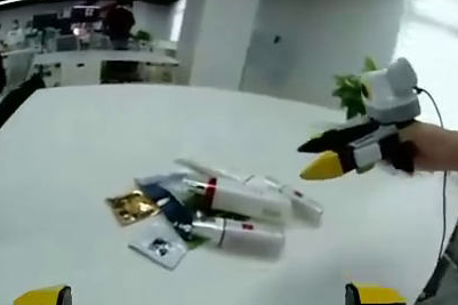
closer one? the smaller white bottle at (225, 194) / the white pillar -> the smaller white bottle
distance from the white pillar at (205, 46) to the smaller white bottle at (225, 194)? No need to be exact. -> 2.7 m
